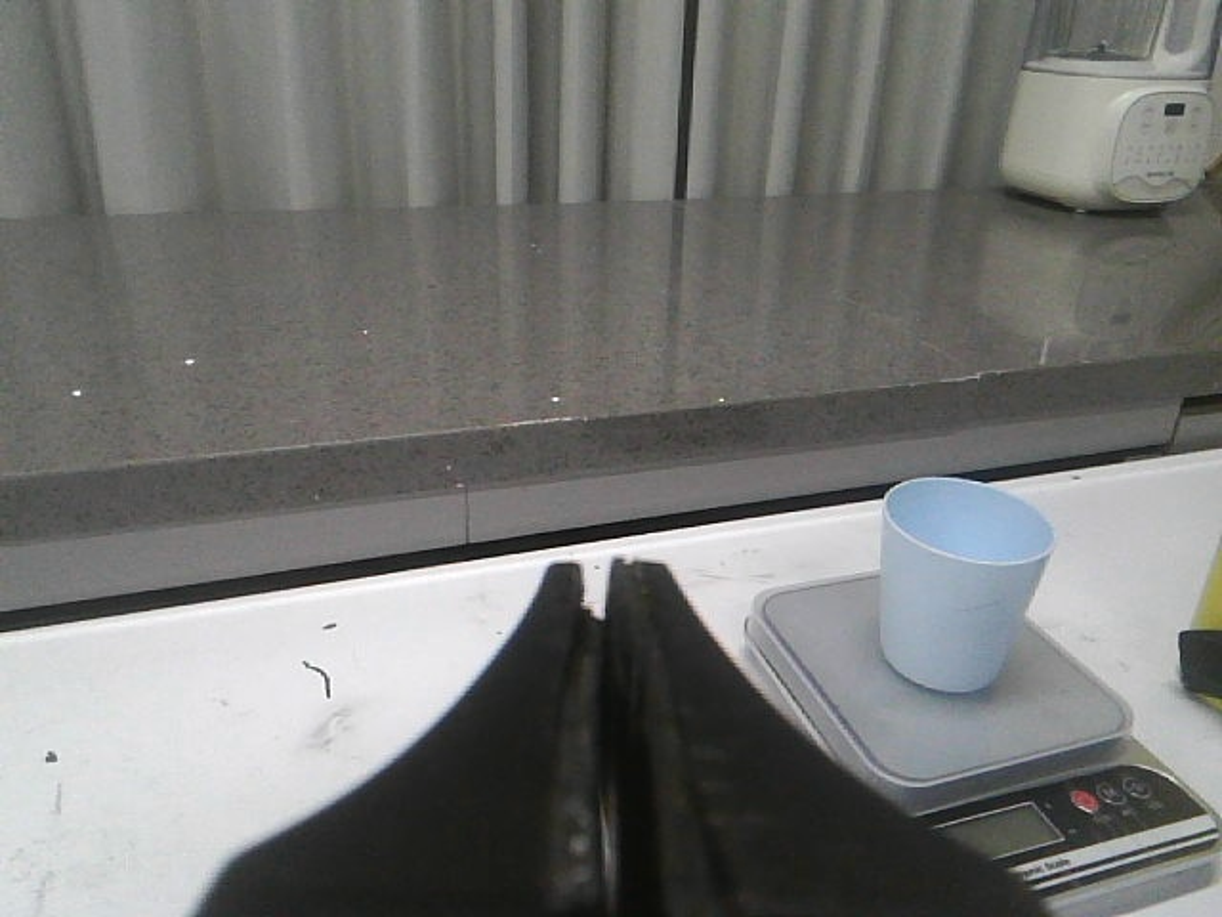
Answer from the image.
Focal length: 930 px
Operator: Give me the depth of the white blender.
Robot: Roughly 1.114 m.
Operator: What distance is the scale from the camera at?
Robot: Roughly 0.429 m.
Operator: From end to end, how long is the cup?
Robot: Roughly 0.102 m.
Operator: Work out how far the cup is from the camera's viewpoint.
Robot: Roughly 0.418 m.
